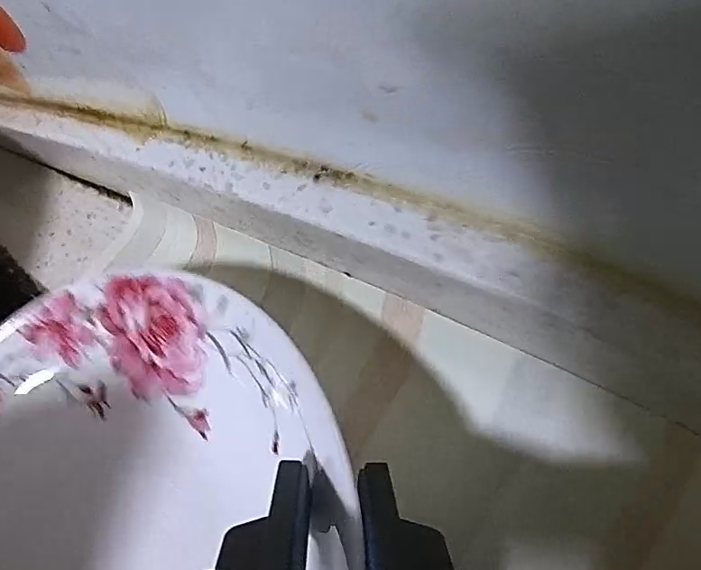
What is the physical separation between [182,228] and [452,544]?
16.2 centimetres

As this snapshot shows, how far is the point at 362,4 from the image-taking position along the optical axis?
0.255 feet

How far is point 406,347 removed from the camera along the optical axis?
171 mm

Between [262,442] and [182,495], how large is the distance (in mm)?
42

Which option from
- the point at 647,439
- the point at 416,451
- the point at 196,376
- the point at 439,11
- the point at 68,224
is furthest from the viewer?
the point at 68,224

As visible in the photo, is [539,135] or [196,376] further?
[196,376]

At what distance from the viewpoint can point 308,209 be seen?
0.472 feet

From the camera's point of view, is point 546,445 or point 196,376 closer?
point 546,445

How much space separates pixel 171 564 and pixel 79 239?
162 millimetres

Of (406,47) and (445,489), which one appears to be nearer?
(406,47)

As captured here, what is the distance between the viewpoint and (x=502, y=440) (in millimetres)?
150

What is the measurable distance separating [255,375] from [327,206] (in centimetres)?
5.5

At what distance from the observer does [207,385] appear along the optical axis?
6.94 inches

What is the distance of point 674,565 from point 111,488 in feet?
0.628

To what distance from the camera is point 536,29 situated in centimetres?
6.4

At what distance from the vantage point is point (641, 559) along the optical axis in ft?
0.404

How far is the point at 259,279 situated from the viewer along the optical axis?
20.1 cm

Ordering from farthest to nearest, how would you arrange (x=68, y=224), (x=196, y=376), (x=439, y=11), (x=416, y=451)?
1. (x=68, y=224)
2. (x=196, y=376)
3. (x=416, y=451)
4. (x=439, y=11)

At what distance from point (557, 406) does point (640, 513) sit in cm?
3.9

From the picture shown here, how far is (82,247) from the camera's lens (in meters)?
0.246

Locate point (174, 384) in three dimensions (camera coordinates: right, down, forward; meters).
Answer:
(-0.061, 0.034, 0.185)

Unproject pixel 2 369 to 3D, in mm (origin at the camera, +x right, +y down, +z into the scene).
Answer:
(-143, 32, 196)

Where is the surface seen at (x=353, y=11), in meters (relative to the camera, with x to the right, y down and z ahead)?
(0.001, -0.043, 0.080)
